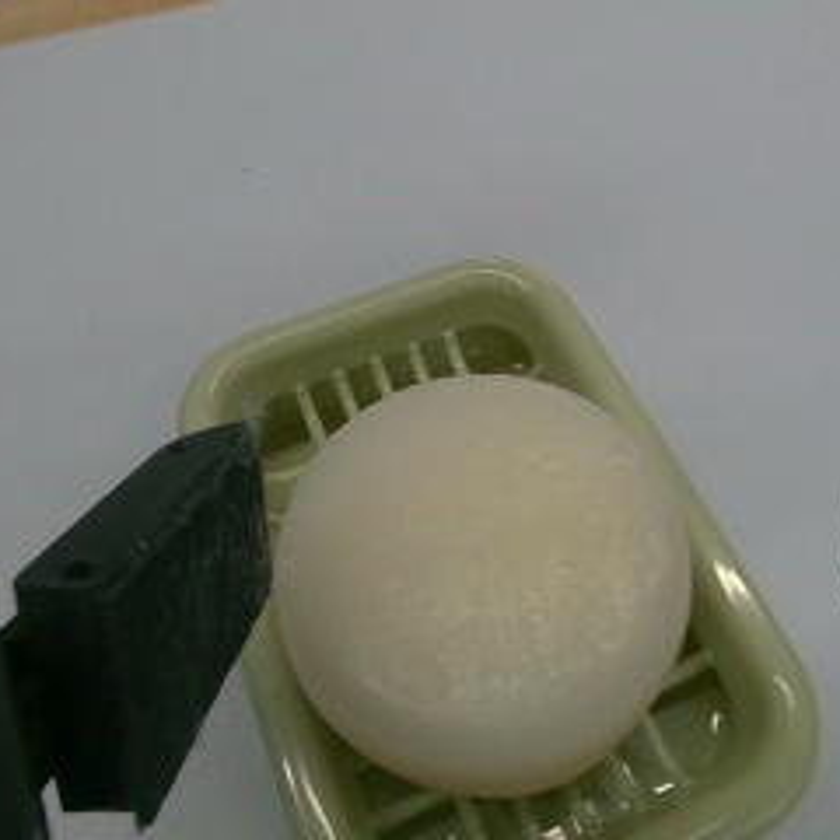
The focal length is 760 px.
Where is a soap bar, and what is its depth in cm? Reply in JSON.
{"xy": [481, 551], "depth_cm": 11.5}
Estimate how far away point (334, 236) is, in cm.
21.4
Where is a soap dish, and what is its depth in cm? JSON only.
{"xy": [705, 778], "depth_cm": 12.3}
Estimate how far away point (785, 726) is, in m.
0.120
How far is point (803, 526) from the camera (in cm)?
17.1
